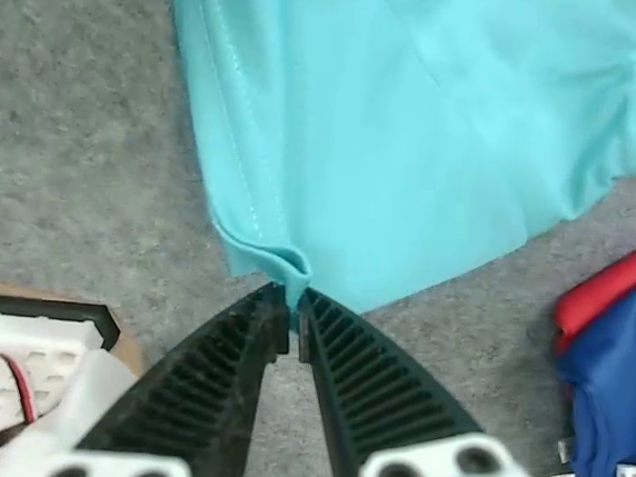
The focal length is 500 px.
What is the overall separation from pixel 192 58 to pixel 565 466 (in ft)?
0.820

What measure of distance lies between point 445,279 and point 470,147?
52 millimetres

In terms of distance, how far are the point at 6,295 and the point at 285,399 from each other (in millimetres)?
111

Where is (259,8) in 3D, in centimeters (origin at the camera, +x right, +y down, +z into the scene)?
(-1.8, -7.0, 15.3)

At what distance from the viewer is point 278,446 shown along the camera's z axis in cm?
21.7

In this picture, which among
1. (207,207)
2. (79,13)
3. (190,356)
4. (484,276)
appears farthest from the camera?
(484,276)

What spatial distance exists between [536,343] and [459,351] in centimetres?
3.5

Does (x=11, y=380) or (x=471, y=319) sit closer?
(x=11, y=380)

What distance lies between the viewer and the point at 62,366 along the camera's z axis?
6.81 inches

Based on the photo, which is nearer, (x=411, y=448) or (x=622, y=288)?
(x=411, y=448)

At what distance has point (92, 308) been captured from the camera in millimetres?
184

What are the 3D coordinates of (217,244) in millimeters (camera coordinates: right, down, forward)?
(-37, 2, 185)

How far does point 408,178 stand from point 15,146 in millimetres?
131

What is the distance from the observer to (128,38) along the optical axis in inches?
6.24

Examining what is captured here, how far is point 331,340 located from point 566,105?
0.431 ft

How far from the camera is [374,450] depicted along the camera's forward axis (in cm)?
8.2

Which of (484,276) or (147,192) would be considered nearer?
(147,192)

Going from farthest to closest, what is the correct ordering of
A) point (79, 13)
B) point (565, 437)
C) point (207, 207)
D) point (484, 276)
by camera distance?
point (565, 437) → point (484, 276) → point (207, 207) → point (79, 13)

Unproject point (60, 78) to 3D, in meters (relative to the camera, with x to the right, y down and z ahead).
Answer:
(-0.081, -0.050, 0.159)

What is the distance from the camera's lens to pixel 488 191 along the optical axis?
187mm

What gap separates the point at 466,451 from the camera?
0.078 m

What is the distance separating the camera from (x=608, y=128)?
18.5 centimetres

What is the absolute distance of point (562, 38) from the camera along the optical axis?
0.566 feet
